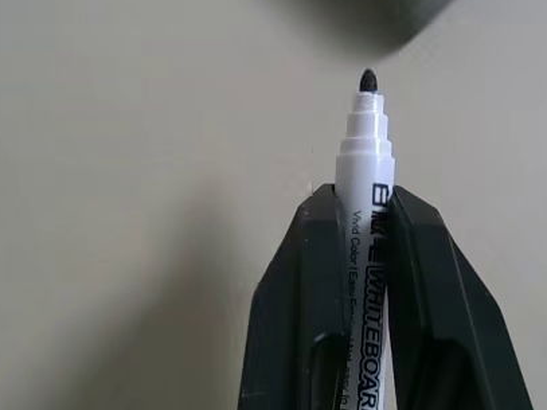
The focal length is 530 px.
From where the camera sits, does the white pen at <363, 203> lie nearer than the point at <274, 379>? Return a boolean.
false
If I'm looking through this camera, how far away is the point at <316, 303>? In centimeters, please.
8.7 cm
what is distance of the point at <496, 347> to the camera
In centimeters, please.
8.0 cm
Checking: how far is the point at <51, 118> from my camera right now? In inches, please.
6.6 in
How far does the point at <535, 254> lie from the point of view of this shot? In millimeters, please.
174 mm
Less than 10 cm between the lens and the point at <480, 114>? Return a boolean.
false
